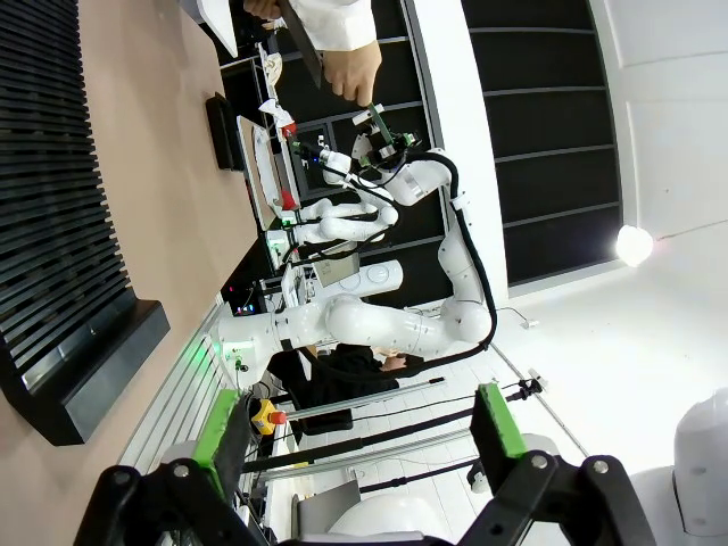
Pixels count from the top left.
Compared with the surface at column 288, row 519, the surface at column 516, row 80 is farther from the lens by 149.8 inches.
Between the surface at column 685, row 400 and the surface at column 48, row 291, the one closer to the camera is the surface at column 48, row 291.
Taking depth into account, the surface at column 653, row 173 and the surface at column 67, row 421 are 249.9 inches apart.
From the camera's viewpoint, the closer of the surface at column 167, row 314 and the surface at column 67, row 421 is the surface at column 67, row 421.
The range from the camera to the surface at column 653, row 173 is 183.0 inches.
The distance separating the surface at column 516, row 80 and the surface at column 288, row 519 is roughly 217.6 inches.
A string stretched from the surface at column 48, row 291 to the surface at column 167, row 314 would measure 9.6 inches.
